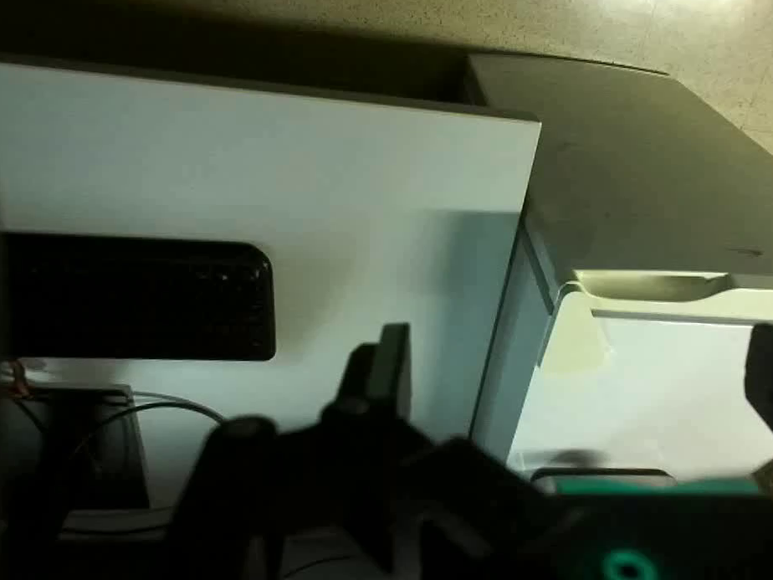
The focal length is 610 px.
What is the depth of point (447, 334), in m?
0.848
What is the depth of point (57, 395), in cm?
84.6
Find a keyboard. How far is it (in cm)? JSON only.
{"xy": [145, 300], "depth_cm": 75.2}
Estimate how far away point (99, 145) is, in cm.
65.6
